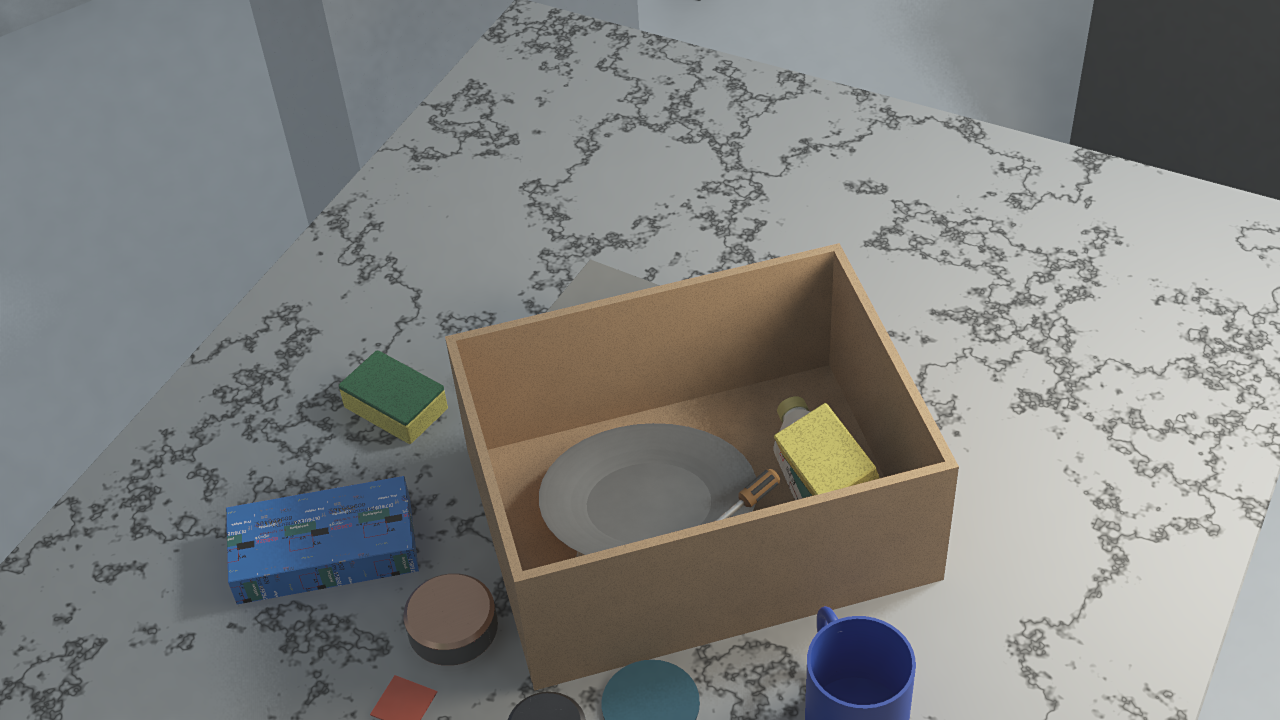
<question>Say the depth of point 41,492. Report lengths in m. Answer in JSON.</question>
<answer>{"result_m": 2.83}</answer>
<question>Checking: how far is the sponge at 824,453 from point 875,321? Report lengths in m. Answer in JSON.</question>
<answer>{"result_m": 0.14}</answer>
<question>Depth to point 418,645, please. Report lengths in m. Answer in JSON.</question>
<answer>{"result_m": 1.57}</answer>
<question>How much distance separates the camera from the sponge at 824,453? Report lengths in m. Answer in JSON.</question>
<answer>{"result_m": 1.59}</answer>
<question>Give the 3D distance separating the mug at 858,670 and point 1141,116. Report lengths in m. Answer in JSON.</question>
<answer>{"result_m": 1.63}</answer>
